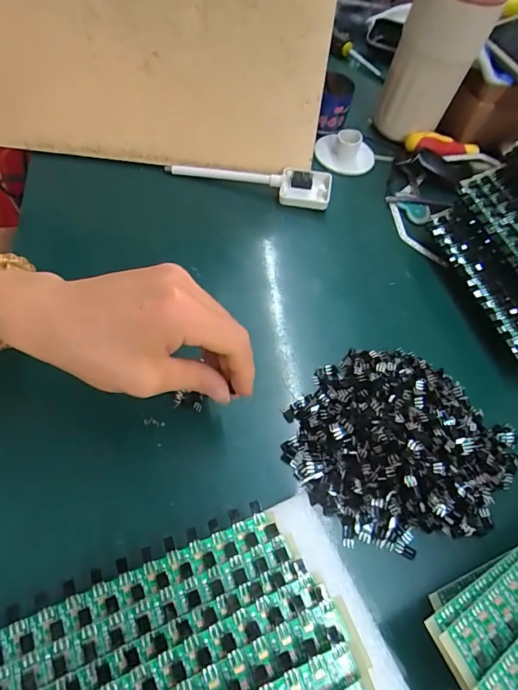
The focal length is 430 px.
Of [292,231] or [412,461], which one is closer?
[412,461]

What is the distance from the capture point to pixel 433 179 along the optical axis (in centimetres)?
46.1

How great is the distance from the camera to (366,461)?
266mm

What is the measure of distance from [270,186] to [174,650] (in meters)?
0.364

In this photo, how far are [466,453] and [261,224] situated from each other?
0.266 meters

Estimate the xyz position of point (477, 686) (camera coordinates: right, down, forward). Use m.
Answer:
(0.096, 0.150, 0.187)

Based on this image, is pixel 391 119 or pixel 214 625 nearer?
pixel 214 625

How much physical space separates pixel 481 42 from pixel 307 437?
1.344 ft

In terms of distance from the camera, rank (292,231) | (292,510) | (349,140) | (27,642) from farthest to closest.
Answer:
(349,140), (292,231), (292,510), (27,642)

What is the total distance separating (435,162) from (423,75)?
86mm

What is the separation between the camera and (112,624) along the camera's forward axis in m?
0.196

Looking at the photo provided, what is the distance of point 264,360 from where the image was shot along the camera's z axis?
12.29 inches

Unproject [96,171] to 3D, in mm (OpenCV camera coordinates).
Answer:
(-155, -165, 405)

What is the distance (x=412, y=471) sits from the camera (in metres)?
0.262

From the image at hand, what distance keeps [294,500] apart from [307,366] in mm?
104

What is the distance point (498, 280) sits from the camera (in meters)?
0.350

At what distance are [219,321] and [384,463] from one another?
140 millimetres

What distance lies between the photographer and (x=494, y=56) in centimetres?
43.4

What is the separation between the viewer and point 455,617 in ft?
0.668

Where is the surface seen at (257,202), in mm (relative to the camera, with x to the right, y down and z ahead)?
(-2, -138, 413)

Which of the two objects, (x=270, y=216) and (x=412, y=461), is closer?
(x=412, y=461)

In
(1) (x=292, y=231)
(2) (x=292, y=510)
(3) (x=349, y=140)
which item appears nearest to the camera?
(2) (x=292, y=510)

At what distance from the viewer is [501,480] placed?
28.4 cm
